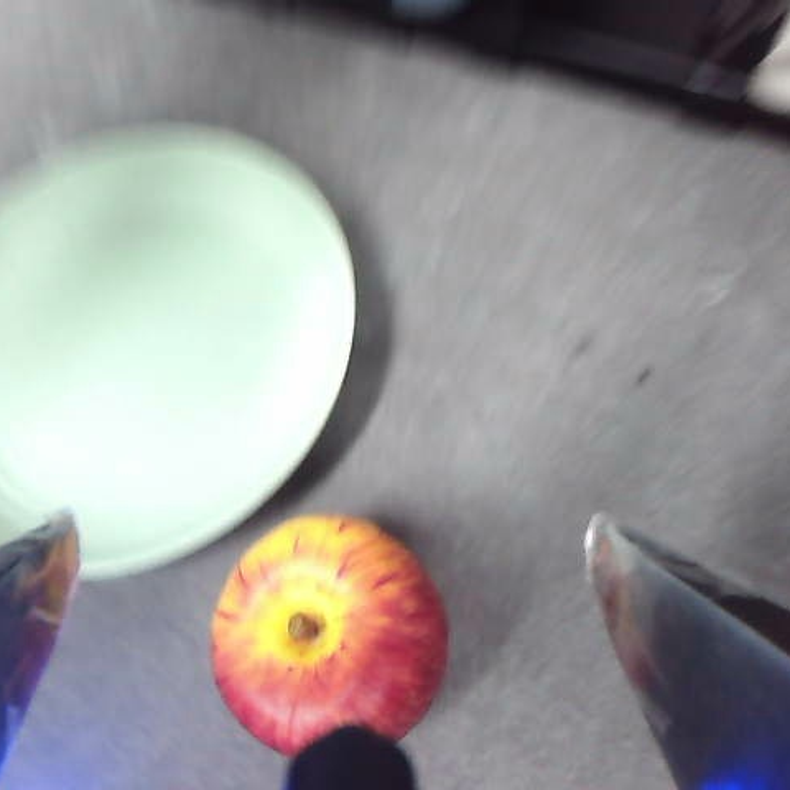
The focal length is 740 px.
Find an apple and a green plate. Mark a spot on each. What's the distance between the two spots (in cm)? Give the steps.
Apple: at (328, 618), depth ≈ 20.3 cm
Green plate: at (119, 353), depth ≈ 32.5 cm
Difference across the image ≈ 12.2 cm
Depth difference = 32.5 - 20.3 = 12.2 cm
Total distance = sqrt(difference across the image^2 + depth difference^2) = sqrt(12.2^2 + 12.2^2) = 17.3 cm
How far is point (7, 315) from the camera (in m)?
0.338
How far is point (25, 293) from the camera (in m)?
0.342
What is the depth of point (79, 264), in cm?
34.5
